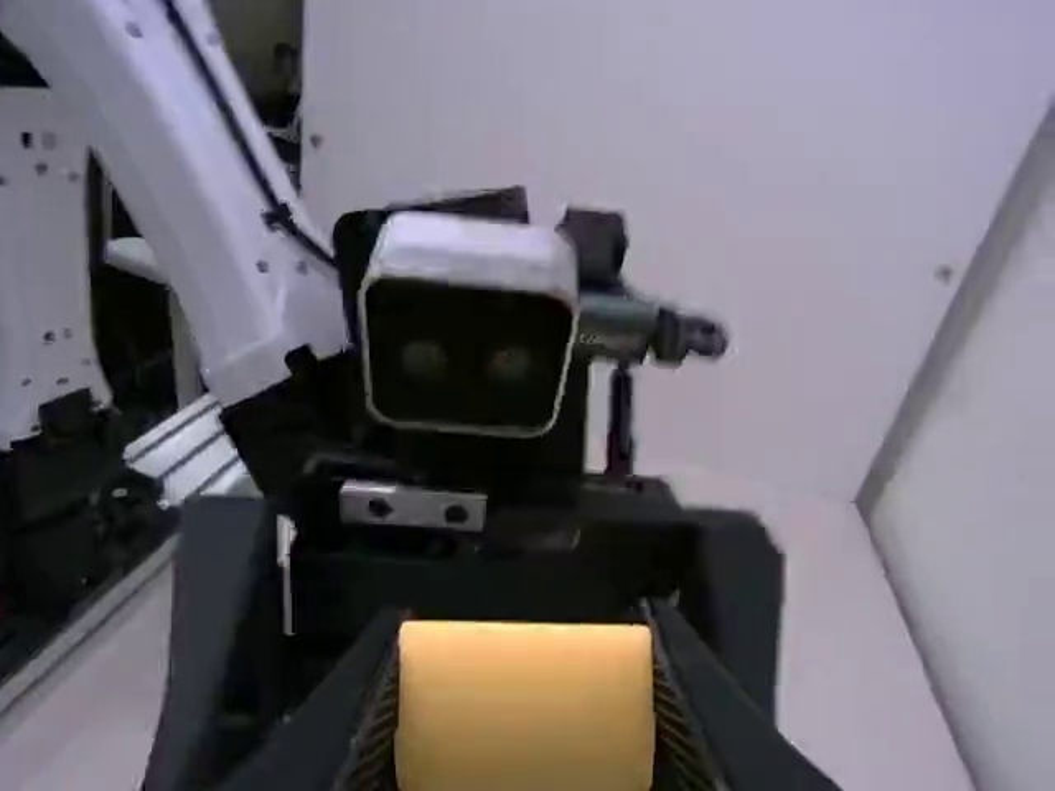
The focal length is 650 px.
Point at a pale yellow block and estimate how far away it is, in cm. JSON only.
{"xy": [511, 707], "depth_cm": 7.4}
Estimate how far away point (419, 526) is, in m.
0.165
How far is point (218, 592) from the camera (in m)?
0.125
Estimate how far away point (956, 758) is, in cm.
52.0
